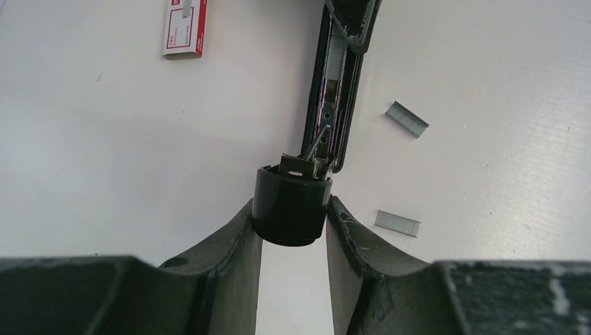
Query: Checking: how far is the point at (252, 28) from my camera right now?
Result: Looks like 29.3cm.
Query: distance from camera to the point at (217, 91)?
Result: It's 29.2cm away.
Query: Work out how far the point at (219, 179) is from the camera's viewpoint.
Result: Approximately 28.1cm.
Query: Compute the depth of the point at (59, 110) in camera coordinates.
Result: Approximately 33.0cm.
Query: Along the viewing direction, how far away is the point at (493, 236)?
Result: Roughly 22.9cm from the viewpoint.
Query: Where along the depth axis is the point at (441, 186), counting from the camera?
Result: About 24.1cm from the camera.
Query: How far does the camera sit from the point at (360, 209)?
Result: Its depth is about 25.1cm.
